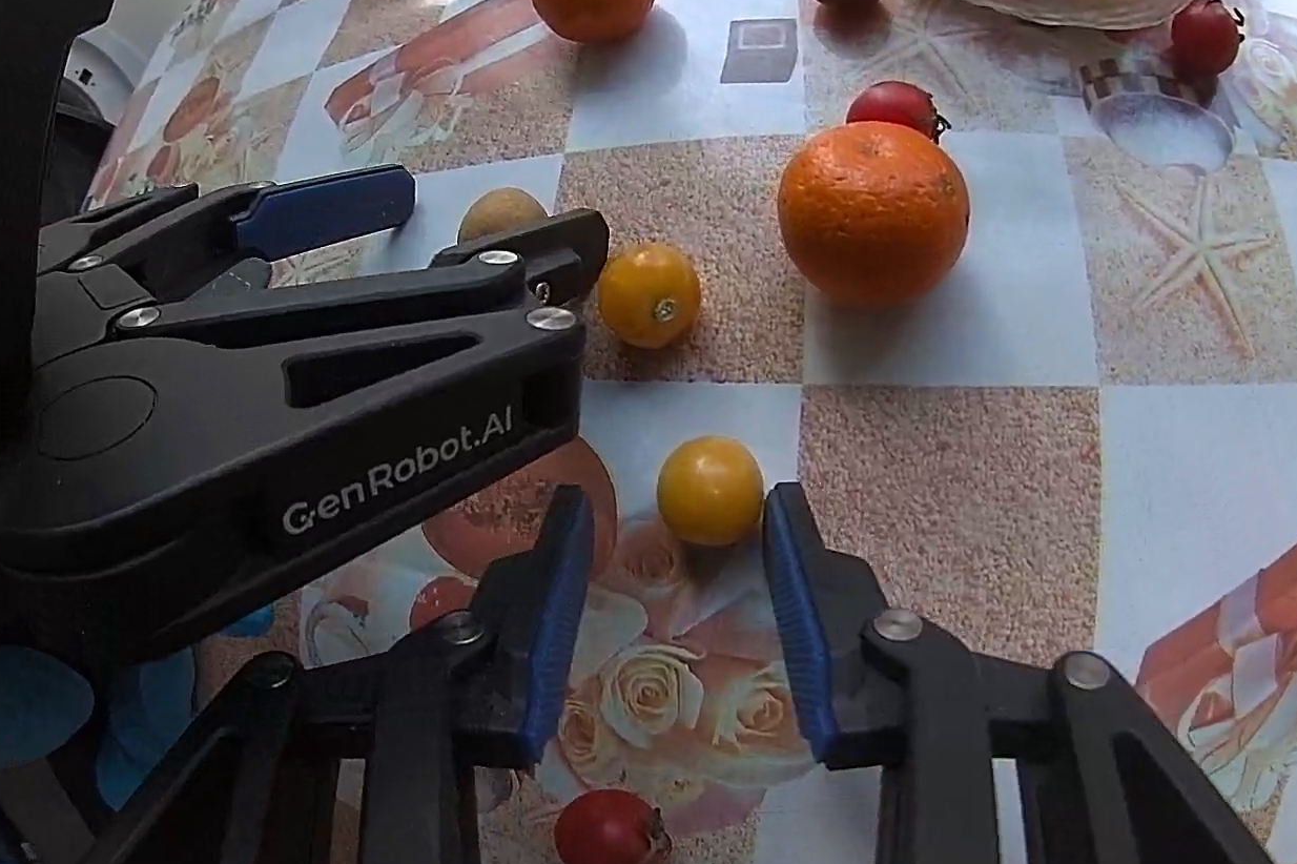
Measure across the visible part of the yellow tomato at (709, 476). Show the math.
Physical span ≈ 2.2 cm
Opposite edges: (709, 435), (709, 548)
Apparent span = 548 - 435 = 113 px
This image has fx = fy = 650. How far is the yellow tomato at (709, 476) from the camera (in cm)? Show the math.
Distance = focal length · physical span / apparent span = 650 · 2.2 / 113 = 12.7 cm
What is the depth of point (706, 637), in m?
0.124
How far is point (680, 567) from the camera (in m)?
0.130
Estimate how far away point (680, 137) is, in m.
0.162
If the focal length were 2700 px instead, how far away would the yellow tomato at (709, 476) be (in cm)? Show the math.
Distance = focal length · physical span / apparent span = 2700 · 2.2 / 113 = 52.6 cm
